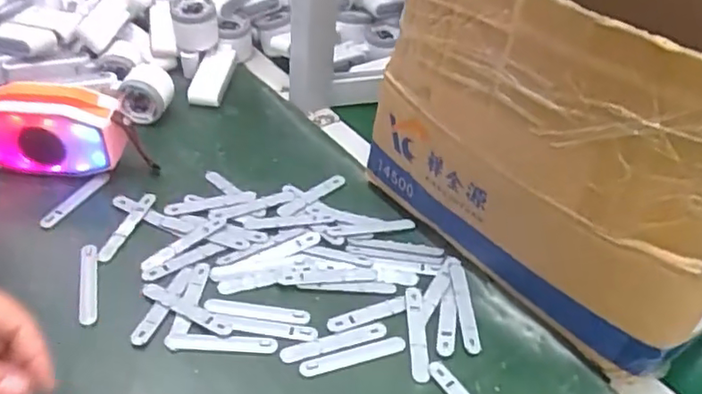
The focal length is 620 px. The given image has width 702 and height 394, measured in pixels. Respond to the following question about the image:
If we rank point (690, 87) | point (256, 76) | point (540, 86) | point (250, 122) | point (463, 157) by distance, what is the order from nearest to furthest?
1. point (690, 87)
2. point (540, 86)
3. point (463, 157)
4. point (250, 122)
5. point (256, 76)

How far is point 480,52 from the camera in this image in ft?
1.552

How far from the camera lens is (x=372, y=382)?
51.2 centimetres

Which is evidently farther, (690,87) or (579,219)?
(579,219)

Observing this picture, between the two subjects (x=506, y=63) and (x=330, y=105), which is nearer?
(x=506, y=63)

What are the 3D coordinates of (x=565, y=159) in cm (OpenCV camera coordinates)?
(15.3, -2.7, 44.7)

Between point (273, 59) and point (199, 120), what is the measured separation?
0.170 metres

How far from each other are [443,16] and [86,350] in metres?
0.400

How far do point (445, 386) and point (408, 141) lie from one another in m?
0.223

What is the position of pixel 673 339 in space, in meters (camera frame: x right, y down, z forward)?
(0.238, 0.105, 0.465)

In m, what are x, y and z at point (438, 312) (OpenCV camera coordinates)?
(0.079, 0.105, 0.566)

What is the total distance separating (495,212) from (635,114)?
0.154 metres

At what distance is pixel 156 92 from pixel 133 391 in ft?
1.234

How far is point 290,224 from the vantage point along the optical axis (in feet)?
2.057

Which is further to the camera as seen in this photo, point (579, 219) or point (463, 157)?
point (463, 157)

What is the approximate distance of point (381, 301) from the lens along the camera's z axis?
22.46 inches

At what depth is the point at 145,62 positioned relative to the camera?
756 mm

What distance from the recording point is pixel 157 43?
2.690 ft

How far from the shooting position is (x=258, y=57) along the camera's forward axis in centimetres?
89.0

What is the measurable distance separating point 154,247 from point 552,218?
363mm

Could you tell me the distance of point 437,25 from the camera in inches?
19.96

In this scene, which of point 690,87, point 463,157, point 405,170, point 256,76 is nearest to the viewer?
point 690,87

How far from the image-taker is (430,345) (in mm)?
540
